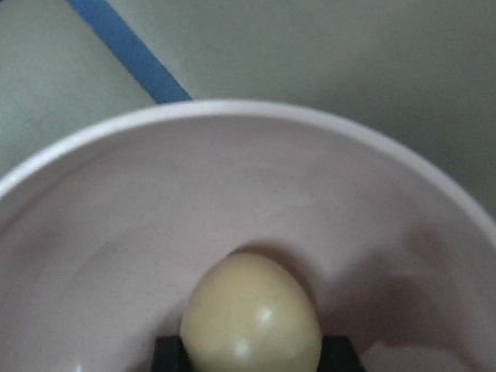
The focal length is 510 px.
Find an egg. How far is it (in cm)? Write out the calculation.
Location: (250, 332)
Opposite edges: (186, 351), (319, 351)
Span in the image = 319 − 186 = 133 px
Actual span ≈ 3.7 cm
Depth = focal length × actual span / span in the image = 510 × 3.7 / 133 = 14.2 cm
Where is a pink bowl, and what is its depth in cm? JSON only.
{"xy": [37, 308], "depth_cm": 15.5}
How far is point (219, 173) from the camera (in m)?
0.148
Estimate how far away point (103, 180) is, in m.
0.134
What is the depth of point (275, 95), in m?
0.175
